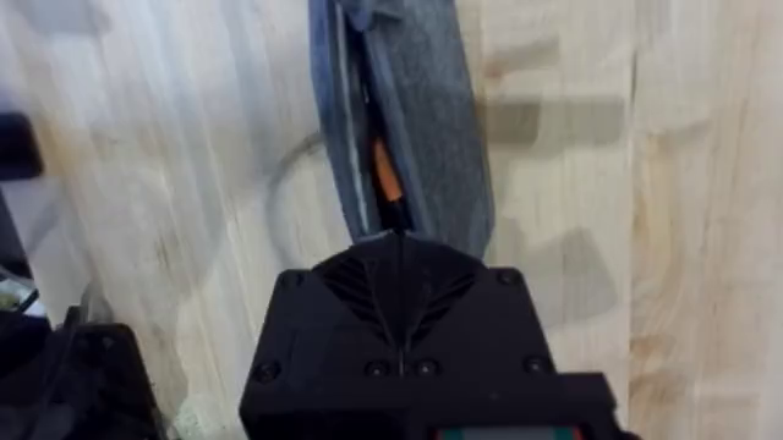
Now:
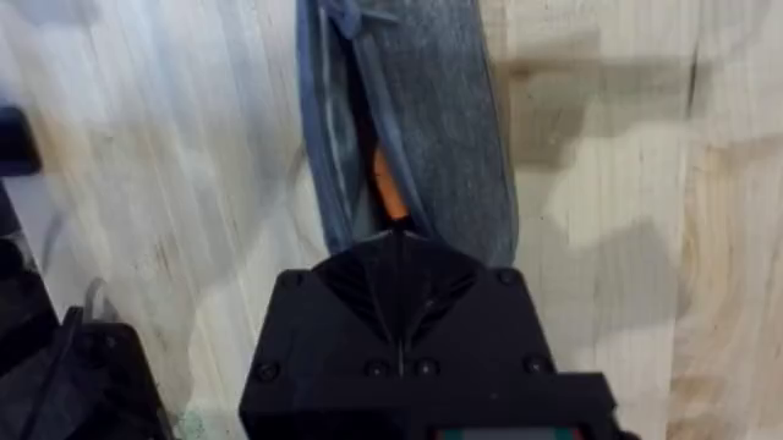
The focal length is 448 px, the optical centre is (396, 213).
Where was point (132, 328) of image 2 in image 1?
[129, 328]
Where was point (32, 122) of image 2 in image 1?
[36, 128]
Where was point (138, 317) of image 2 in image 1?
[136, 316]
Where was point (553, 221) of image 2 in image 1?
[526, 203]
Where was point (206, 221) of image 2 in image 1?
[208, 217]
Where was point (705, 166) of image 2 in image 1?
[647, 151]
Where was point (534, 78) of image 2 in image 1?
[505, 78]
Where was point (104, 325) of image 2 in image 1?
[100, 326]
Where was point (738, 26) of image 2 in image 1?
[664, 36]
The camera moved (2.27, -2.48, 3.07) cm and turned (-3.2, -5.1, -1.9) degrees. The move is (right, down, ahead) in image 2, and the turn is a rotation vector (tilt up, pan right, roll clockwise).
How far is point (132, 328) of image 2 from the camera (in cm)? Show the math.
In image 1: (129, 328)
Lens distortion: small
Without the rotation = (129, 328) rotated by (3.2, 5.1, 1.9) degrees = (180, 289)
Parallax in x = 180 - 132 = 48 px
Pixels from centre = 180 - 396 = -216 px
Depth = (focal length * move right - pixels from centre * move ahead) / parallax = (448 * 2.27 - (-216) * 3.07) / 48 = (1016.96 - (-663.12)) / 48 = 1680.08 / 48 = 35.0 cm
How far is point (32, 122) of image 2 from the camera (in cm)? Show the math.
In image 1: (36, 128)
Lens distortion: small
Without the rotation = (36, 128) rotated by (3.2, 5.1, 1.9) degrees = (97, 97)
Parallax in x = 97 - 32 = 65 px
Pixels from centre = 97 - 396 = -299 px
Depth = (focal length * move right - pixels from centre * move ahead) / parallax = (448 * 2.27 - (-299) * 3.07) / 65 = (1016.96 - (-917.93)) / 65 = 1934.89 / 65 = 29.8 cm
